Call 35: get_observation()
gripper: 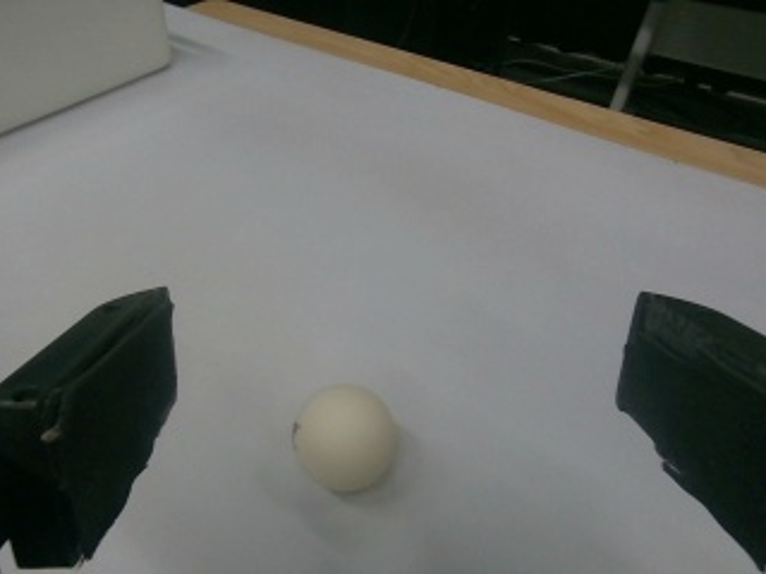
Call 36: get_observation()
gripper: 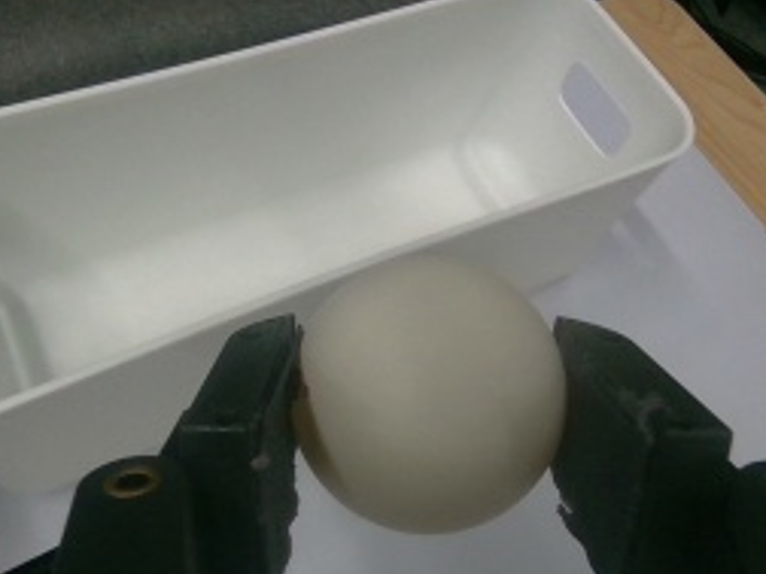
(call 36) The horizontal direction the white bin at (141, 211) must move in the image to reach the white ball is right.
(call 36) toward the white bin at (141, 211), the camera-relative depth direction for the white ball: farther
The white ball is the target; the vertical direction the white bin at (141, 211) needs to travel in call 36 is down.
